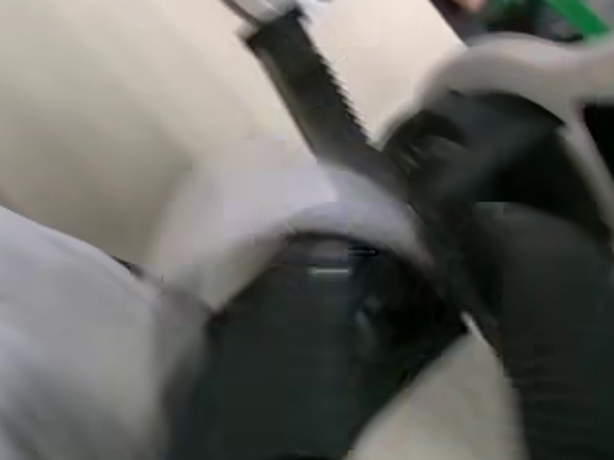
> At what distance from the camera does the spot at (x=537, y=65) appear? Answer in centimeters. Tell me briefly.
Close to 13.9cm.
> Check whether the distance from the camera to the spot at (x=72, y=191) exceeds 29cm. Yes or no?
No
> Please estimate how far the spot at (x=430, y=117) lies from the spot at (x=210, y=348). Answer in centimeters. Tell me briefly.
Straight line: 9.3cm.
